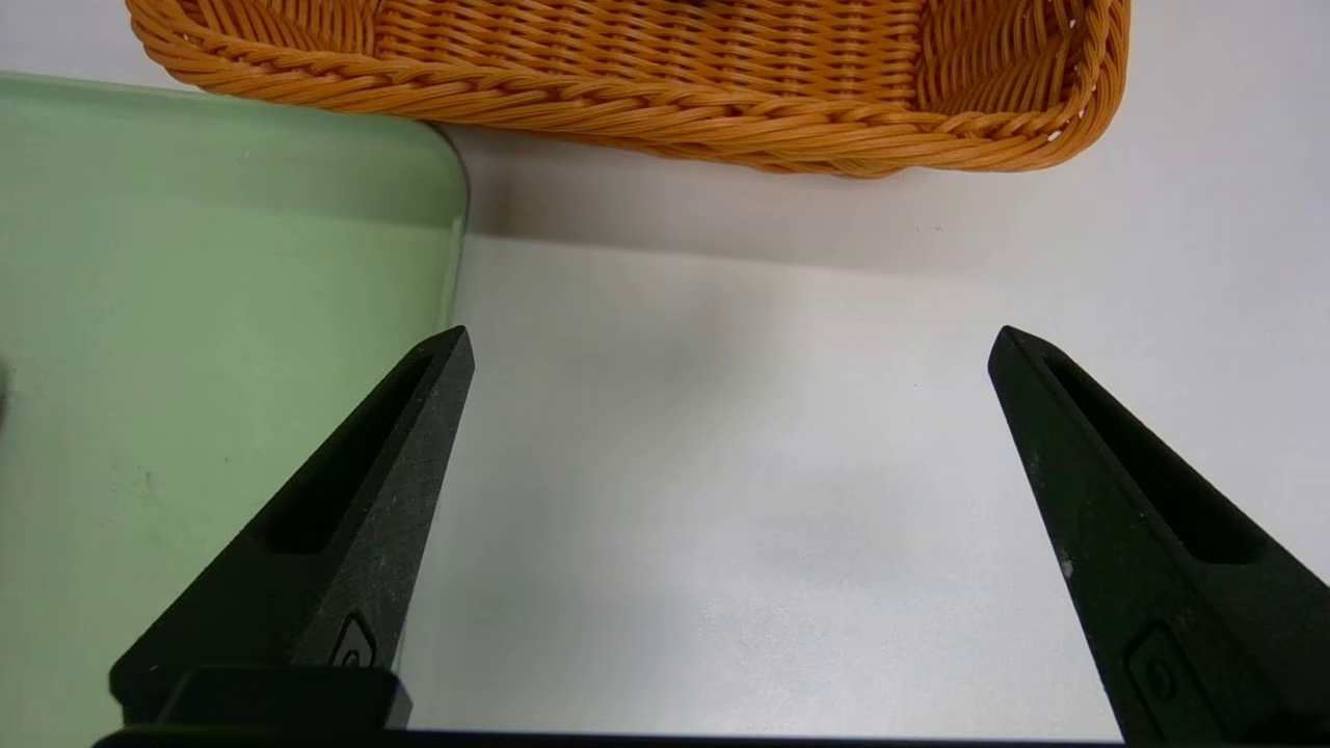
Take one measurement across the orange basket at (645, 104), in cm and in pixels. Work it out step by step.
Actual size ≈ 27.0 cm
Opposite edges: (204, 89), (1124, 89)
Size in the image = 1124 − 204 = 920 px
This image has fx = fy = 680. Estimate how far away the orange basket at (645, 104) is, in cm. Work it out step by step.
Depth = focal length × actual size ÷ size in the image = 680 × 27.0 ÷ 920 = 20.0 cm
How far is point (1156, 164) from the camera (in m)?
0.29
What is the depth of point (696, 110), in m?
0.20
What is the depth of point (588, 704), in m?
0.25
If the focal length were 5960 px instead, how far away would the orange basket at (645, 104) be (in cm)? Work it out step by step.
Depth = focal length × actual size ÷ size in the image = 5960 × 27.0 ÷ 920 = 174.9 cm
